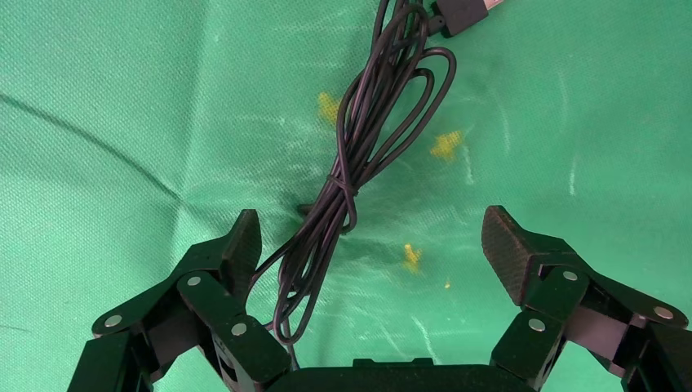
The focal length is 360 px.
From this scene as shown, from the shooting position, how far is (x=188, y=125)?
0.513 ft

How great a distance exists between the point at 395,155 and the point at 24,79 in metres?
0.154

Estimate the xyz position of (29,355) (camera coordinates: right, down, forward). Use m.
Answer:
(-0.162, 0.079, 0.180)

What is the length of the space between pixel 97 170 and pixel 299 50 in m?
0.104

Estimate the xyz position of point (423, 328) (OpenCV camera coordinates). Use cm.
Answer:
(4.3, 7.3, 20.3)

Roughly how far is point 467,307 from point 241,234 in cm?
13.9

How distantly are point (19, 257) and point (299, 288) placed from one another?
0.130m

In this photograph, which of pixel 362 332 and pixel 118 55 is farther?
pixel 362 332

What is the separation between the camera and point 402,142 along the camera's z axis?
6.24 inches

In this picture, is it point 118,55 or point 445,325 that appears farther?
point 445,325

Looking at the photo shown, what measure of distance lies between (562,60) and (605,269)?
121mm

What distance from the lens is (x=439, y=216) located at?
0.594 ft

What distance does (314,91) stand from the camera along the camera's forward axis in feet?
0.516

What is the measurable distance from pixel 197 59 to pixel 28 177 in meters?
0.090

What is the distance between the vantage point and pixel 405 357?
0.208 metres

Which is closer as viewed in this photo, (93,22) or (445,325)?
(93,22)

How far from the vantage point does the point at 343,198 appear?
0.519 ft

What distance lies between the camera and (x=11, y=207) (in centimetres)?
15.6

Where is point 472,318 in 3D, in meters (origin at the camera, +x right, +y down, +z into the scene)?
(0.072, 0.069, 0.205)

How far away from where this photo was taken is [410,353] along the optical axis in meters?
0.207

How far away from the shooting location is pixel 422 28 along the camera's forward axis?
14.2 cm
